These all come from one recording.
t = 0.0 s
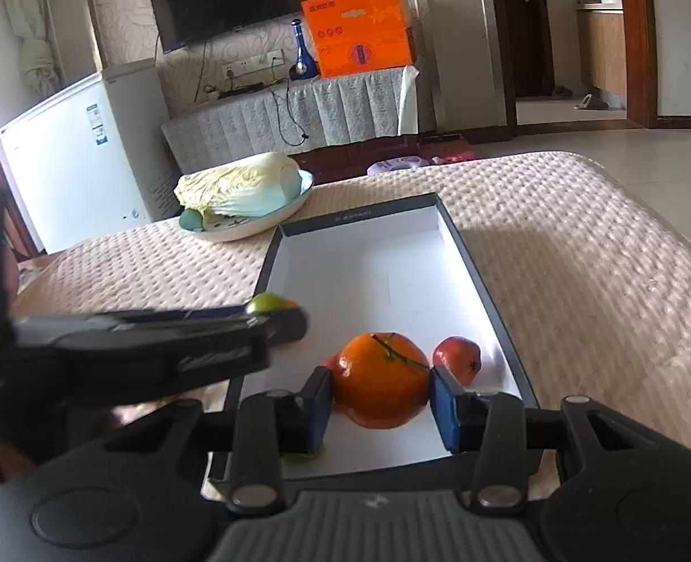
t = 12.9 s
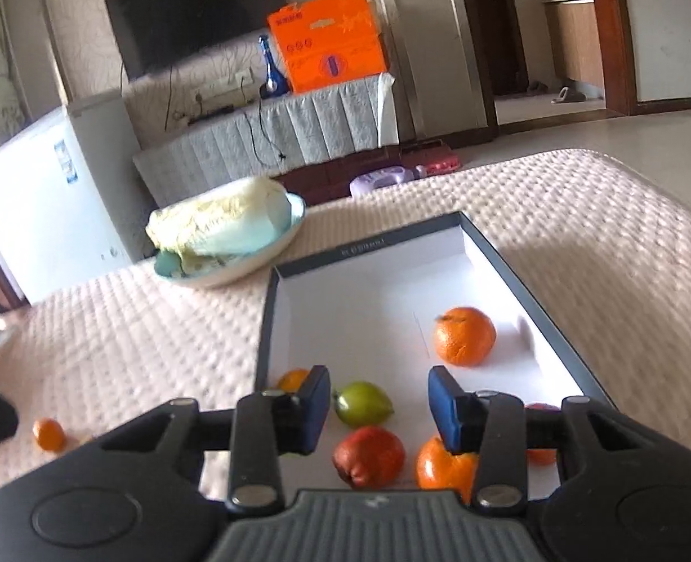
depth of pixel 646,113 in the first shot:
190.1 centimeters
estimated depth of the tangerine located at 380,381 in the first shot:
13.0 centimeters
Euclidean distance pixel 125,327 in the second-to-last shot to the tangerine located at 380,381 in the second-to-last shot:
11.0 centimeters
